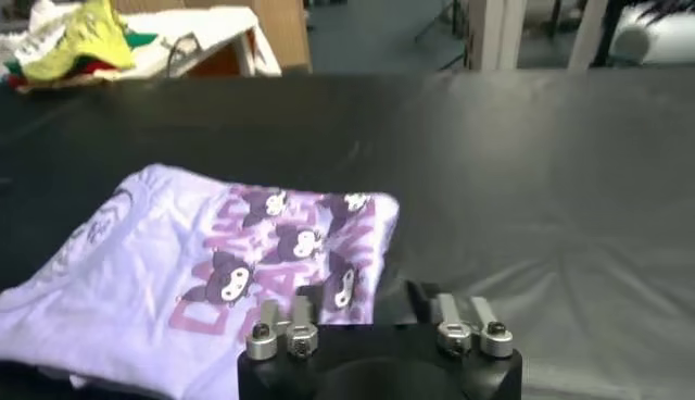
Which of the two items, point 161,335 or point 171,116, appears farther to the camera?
point 171,116

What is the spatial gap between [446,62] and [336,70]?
854 mm

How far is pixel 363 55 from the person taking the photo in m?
2.997

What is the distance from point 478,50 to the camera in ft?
4.266

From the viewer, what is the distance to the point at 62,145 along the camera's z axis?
0.546 m

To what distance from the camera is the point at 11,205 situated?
0.436 meters

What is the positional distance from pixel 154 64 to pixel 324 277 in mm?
812

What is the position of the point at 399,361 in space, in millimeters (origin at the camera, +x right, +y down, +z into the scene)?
(20, 62, 143)

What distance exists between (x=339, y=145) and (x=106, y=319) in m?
0.298

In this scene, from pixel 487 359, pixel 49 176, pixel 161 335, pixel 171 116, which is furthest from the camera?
pixel 171 116

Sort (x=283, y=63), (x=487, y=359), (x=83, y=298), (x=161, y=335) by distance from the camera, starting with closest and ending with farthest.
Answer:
(x=487, y=359) < (x=161, y=335) < (x=83, y=298) < (x=283, y=63)

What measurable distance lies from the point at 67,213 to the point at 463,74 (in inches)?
22.31

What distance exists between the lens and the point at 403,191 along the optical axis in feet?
1.201

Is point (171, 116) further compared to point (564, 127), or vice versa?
point (171, 116)

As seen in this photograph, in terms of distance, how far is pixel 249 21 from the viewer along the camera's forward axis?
44.52 inches

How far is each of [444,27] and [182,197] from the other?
3.533 metres

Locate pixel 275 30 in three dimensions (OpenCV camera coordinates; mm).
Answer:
(-522, -1225, 2490)

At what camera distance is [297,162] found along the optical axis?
430 millimetres

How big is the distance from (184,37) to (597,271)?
1.030 metres

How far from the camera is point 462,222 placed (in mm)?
324

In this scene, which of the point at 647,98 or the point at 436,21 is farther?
the point at 436,21

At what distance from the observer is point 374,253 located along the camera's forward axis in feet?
0.867

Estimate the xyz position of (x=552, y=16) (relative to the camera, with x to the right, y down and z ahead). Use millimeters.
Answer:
(1631, -1523, 2849)
